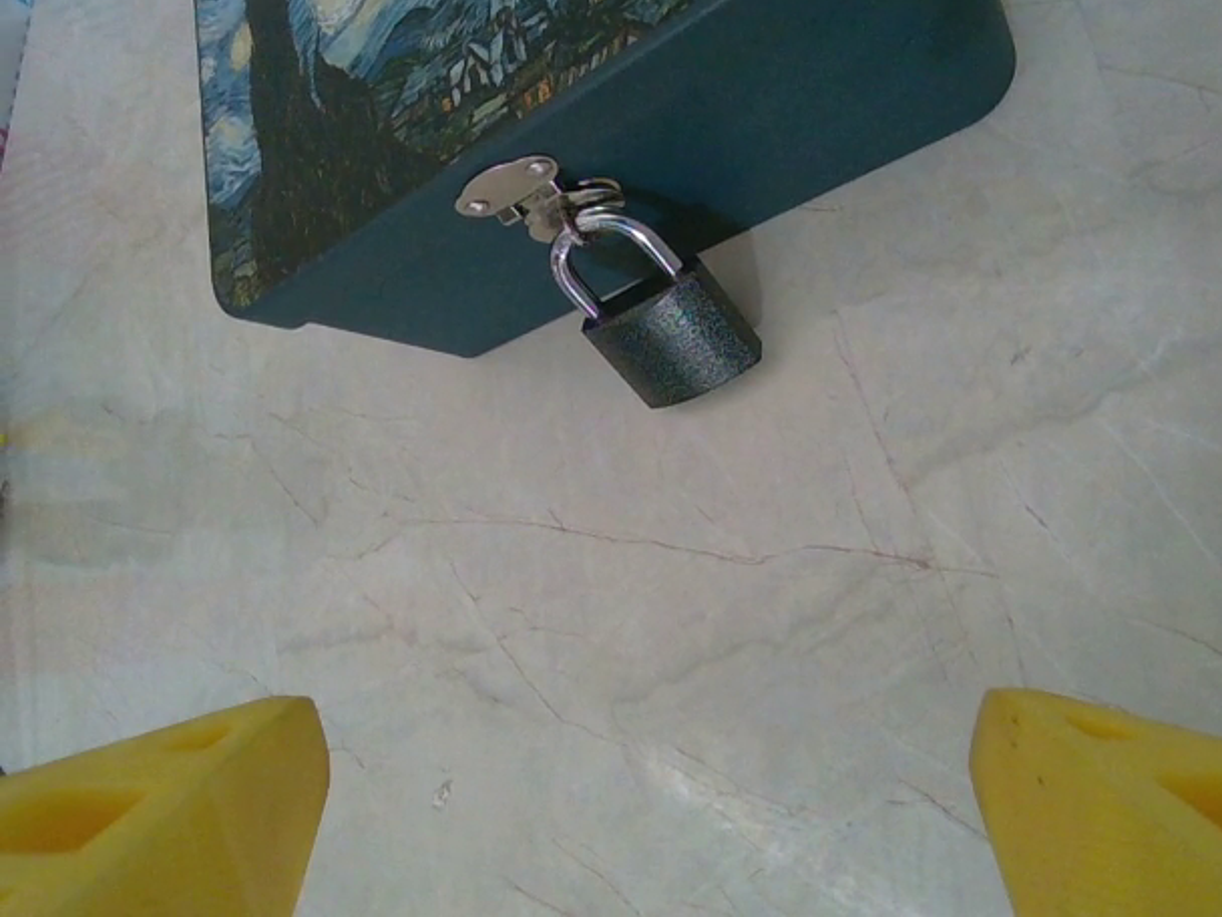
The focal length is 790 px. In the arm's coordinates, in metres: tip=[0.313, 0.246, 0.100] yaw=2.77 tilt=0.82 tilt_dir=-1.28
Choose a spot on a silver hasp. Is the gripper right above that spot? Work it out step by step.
Silver hasp: pixel (513, 188)
Going straight down, the gripper lands at: (876, 657)
Gap right in the image ≈ -0.042 m
Gap up in the image ≈ 0.090 m
Image right, in the arm's axes = (cos(yaw), sin(yaw)) = (cos(2.77), sin(2.77)) = (-0.932, 0.363)
Image up, in the arm's axes = (-sin(yaw), cos(yaw)) = (-0.363, -0.932)
Move = gap right × image right + gap up × image up = -0.042 × (-0.932, 0.363) + 0.090 × (-0.363, -0.932) = (0.006, -0.099) m
Goal = tip + move = (0.313, 0.246) + (0.006, -0.099) = (0.319, 0.147) m
Length of the move = √(0.006² + (-0.099)²) = 0.099 m
Lined up (within 0.02 m)? 0.099 ≥ 0.02, so no
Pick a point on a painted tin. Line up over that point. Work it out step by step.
Painted tin: pixel (603, 73)
Going straight down, the gripper lands at: (876, 657)
Gap right in the image ≈ -0.014 m
Gap up in the image ≈ 0.097 m
Image right, in the arm's axes = (cos(yaw), sin(yaw)) = (cos(2.77), sin(2.77)) = (-0.932, 0.363)
Image up, in the arm's axes = (-sin(yaw), cos(yaw)) = (-0.363, -0.932)
Move = gap right × image right + gap up × image up = -0.014 × (-0.932, 0.363) + 0.097 × (-0.363, -0.932) = (-0.022, -0.095) m
Goal = tip + move = (0.313, 0.246) + (-0.022, -0.095) = (0.291, 0.151) m
Length of the move = √((-0.022)² + (-0.095)²) = 0.098 m
Lined up to begin with (within 0.02 m)? 0.098 ≥ 0.02, so no
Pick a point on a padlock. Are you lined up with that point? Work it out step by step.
Padlock: pixel (674, 336)
Going straight down, the gripper lands at: (876, 657)
Gap right in the image ≈ -0.034 m
Gap up in the image ≈ 0.070 m
Image right, in the arm's axes = (cos(yaw), sin(yaw)) = (cos(2.77), sin(2.77)) = (-0.932, 0.363)
Image up, in the arm's axes = (-sin(yaw), cos(yaw)) = (-0.363, -0.932)
Move = gap right × image right + gap up × image up = -0.034 × (-0.932, 0.363) + 0.070 × (-0.363, -0.932) = (0.006, -0.078) m
Goal = tip + move = (0.313, 0.246) + (0.006, -0.078) = (0.319, 0.168) m
Length of the move = √(0.006² + (-0.078)²) = 0.078 m
Lined up (within 0.02 m)? 0.078 ≥ 0.02, so no
